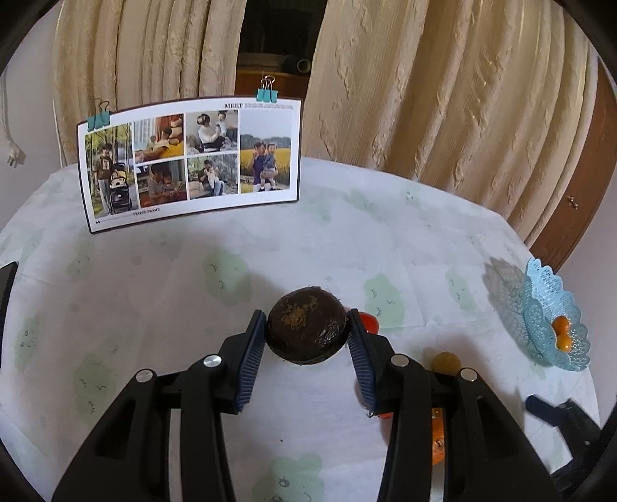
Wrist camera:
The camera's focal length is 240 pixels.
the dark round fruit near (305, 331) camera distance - 11 cm
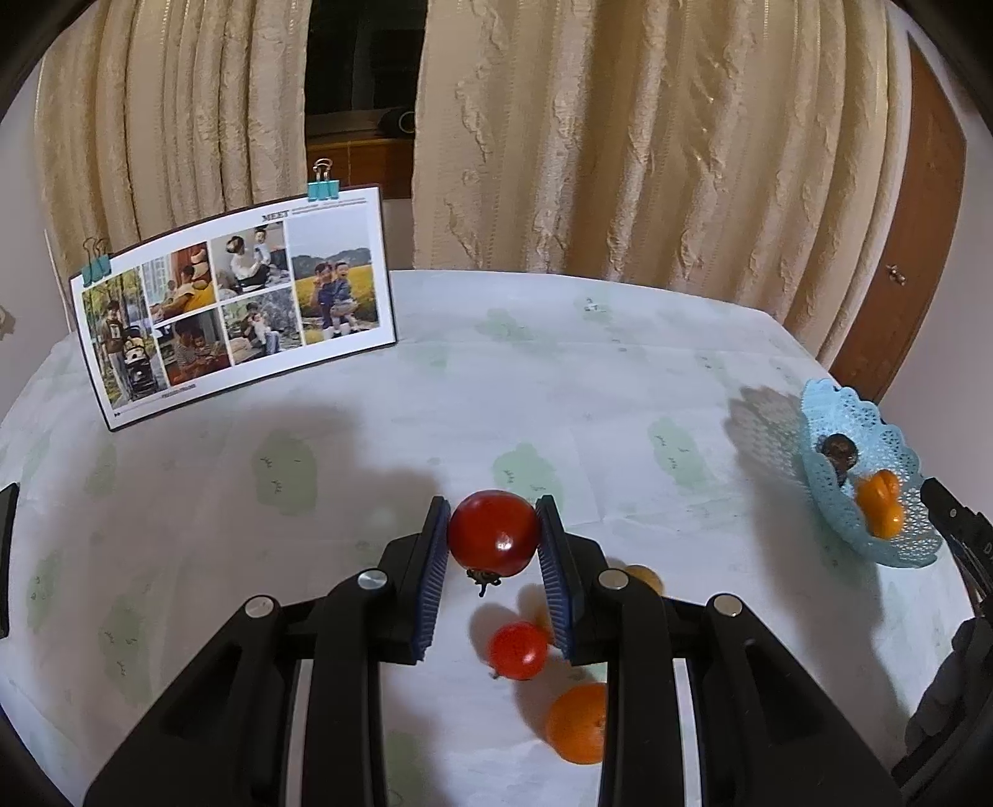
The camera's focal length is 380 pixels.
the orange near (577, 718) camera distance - 11 cm
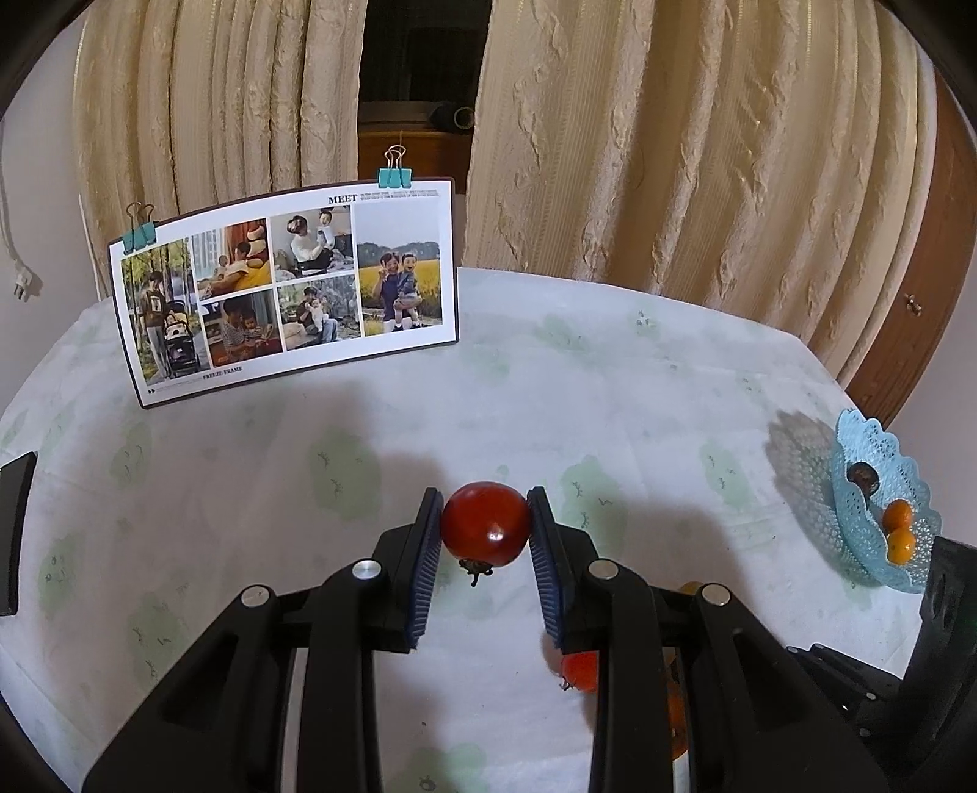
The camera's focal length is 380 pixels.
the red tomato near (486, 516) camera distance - 11 cm
